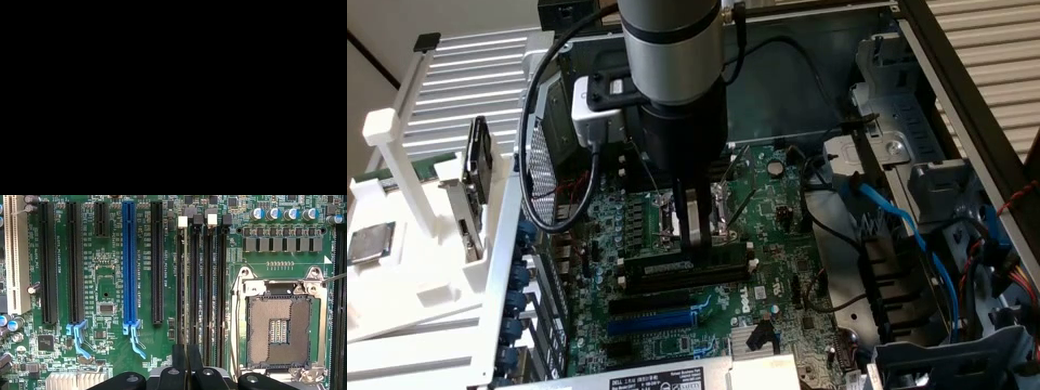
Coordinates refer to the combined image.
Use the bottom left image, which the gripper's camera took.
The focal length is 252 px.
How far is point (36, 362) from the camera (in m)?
0.196
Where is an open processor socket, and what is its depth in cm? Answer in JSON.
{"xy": [280, 322], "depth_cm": 19.8}
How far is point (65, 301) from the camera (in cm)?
19.4
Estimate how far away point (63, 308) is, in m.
0.194
